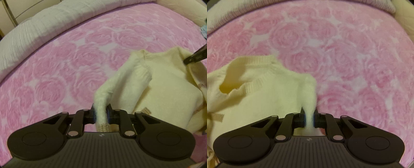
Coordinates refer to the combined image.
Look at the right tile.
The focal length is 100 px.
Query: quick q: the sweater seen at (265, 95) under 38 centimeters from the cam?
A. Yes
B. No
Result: A. Yes
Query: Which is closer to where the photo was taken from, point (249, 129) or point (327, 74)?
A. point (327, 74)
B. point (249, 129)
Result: B. point (249, 129)
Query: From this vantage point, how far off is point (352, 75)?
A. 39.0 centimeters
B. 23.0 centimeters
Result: B. 23.0 centimeters
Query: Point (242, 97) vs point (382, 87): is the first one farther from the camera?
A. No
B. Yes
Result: A. No
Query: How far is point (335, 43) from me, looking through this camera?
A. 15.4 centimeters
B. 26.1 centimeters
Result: B. 26.1 centimeters
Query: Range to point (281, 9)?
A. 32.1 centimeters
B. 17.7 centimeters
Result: A. 32.1 centimeters
